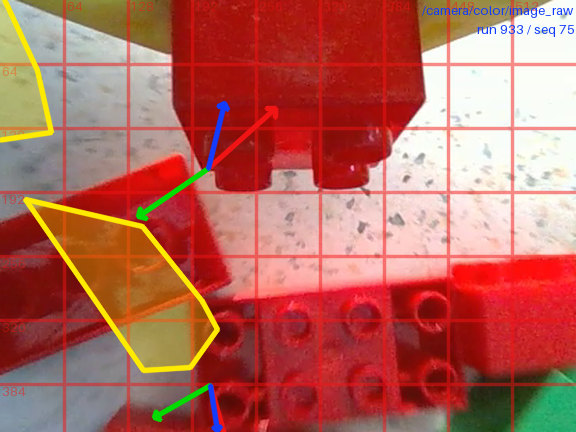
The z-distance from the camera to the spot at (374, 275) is 14.7 cm.
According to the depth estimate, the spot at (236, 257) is 14.5 cm from the camera.
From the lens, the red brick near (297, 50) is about 6.7 cm away.
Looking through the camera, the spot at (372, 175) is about 15.0 cm away.
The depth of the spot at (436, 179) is 15.1 cm.
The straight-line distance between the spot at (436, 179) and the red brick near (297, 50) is 9.3 cm.
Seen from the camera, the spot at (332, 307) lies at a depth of 12.6 cm.
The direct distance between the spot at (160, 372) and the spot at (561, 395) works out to 9.7 cm.
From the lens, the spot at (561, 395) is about 11.6 cm away.
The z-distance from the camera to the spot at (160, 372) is 14.2 cm.
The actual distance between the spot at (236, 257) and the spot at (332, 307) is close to 3.2 cm.
